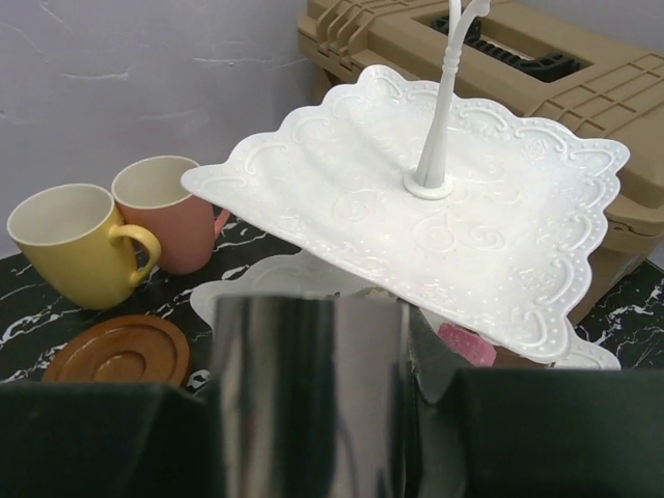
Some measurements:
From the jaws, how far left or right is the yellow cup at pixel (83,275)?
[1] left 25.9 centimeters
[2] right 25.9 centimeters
[1]

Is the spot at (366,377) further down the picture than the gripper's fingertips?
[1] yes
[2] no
[1]

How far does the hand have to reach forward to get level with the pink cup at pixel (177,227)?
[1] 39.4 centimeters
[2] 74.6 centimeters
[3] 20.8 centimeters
[3]

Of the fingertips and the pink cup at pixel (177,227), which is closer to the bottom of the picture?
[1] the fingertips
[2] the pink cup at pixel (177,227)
[1]

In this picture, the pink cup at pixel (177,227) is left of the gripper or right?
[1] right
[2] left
[2]

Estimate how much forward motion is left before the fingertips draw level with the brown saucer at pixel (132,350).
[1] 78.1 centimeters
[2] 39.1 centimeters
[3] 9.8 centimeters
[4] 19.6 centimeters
[3]

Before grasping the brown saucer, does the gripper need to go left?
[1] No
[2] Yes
[2]

